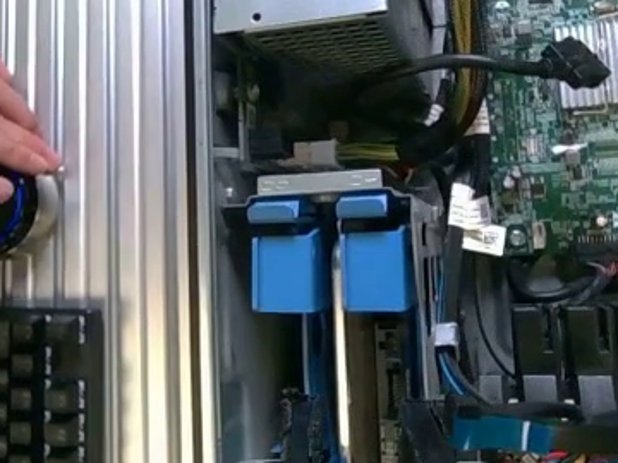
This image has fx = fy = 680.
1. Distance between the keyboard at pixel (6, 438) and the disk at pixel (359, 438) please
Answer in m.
Approx. 0.269 m
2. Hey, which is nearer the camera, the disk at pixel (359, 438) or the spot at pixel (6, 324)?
The disk at pixel (359, 438)
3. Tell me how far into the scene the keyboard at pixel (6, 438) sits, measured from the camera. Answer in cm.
Approx. 40.9 cm
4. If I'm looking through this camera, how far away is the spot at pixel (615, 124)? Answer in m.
Approx. 0.334 m
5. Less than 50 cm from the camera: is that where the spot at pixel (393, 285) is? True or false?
True
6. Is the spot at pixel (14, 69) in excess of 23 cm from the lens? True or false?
True
